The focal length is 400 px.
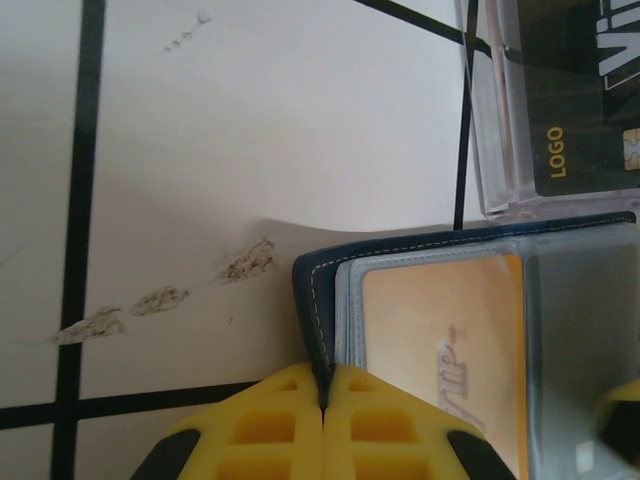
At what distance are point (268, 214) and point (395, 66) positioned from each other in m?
0.055

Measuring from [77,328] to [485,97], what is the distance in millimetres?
127

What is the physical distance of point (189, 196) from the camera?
0.084 m

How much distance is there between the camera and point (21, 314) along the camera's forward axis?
0.234 feet

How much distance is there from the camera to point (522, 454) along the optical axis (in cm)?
12.7

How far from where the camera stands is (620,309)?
0.460ft

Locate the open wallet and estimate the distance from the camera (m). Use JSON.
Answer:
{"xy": [313, 290], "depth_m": 0.092}

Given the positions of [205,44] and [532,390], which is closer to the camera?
[205,44]

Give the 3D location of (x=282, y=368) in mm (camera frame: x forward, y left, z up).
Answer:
(96, 9, -31)

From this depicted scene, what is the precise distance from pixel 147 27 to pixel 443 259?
90 millimetres

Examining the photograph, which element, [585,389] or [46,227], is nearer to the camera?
[46,227]

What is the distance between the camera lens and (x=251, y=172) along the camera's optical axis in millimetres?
90

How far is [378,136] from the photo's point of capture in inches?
4.17

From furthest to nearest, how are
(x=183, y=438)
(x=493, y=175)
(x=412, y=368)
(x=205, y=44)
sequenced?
(x=493, y=175)
(x=412, y=368)
(x=205, y=44)
(x=183, y=438)

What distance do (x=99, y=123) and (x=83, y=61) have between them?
0.46 inches

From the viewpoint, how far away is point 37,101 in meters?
0.071

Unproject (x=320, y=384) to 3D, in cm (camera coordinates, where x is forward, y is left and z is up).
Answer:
(8.1, 0.0, -2.9)

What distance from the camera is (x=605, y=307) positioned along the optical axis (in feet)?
0.448
